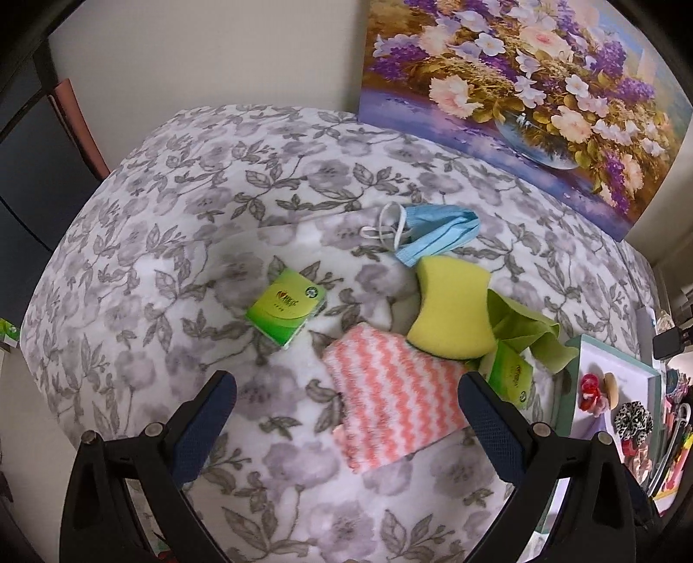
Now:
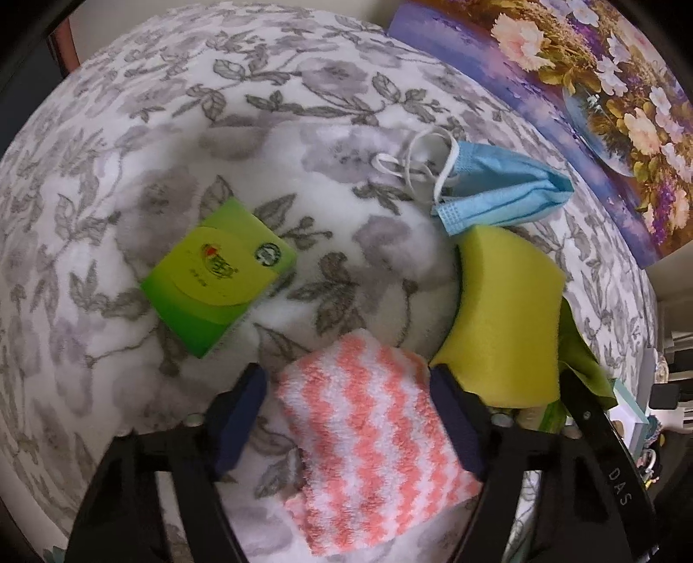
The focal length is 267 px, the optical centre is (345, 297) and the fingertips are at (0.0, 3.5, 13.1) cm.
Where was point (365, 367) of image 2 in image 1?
[365, 338]
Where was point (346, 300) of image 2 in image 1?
[356, 312]
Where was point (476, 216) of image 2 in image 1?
[419, 252]
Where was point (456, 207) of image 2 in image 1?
[406, 250]
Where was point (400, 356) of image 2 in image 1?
[385, 333]
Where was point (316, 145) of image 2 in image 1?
[326, 230]
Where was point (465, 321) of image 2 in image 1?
[421, 314]
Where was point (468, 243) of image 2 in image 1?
[420, 269]
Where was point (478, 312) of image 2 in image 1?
[427, 309]
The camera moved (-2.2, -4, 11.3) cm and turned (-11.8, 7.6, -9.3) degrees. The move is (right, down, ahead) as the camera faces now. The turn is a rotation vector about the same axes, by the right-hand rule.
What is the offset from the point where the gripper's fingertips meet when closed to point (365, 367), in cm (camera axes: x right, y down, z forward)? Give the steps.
Match in image 1: (365, 338)
Lens distortion: small
Corrected for the turn = (365, 338) rotated by (11.8, -7.6, 9.3) degrees = (327, 283)
Shift in y = 283 − 367 = -84 px
Pixels from centre = 283 − 297 = -14 px
Depth = (focal length × move down − pixels from centre × move ahead) / shift = (267 × (-4) − (-14) × 11.3) / (-84) = (-1068 − (-158.2)) / (-84) = -909.8 / (-84) = 10.8 cm
Right of the camera = (x − centre x) × depth / focal length = (365 − 345) × 10.8 / 267 = 0.8 cm
Down from the camera = (y − centre y) × depth / focal length = (367 − 297) × 10.8 / 267 = 2.8 cm
From the fingertips = (right, down, depth) − fingertips = (0.8, 2.8, 10.8) − (0.0, 3.5, 13.1) = (0.8, -0.7, -2.3) cm
Between the fingers? maybe
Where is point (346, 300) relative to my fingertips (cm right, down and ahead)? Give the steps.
Match in image 1: (356, 312)
Lens distortion: small
Corrected for the turn = (356, 312) rotated by (11.8, -7.6, 9.3) degrees = (322, 256)
Shift in y = 256 − 300 = -44 px
Pixels from centre = 256 − 297 = -41 px
Depth = (focal length × move down − pixels from centre × move ahead) / shift = (267 × (-4) − (-41) × 11.3) / (-44) = (-1068 − (-463.3)) / (-44) = -604.7 / (-44) = 13.7 cm
Right of the camera = (x − centre x) × depth / focal length = (346 − 345) × 13.7 / 267 = 0.1 cm
Down from the camera = (y − centre y) × depth / focal length = (300 − 297) × 13.7 / 267 = 0.2 cm
From the fingertips = (right, down, depth) − fingertips = (0.1, 0.2, 13.7) − (0.0, 3.5, 13.1) = (0.1, -3.3, 0.6) cm
Between the fingers? no
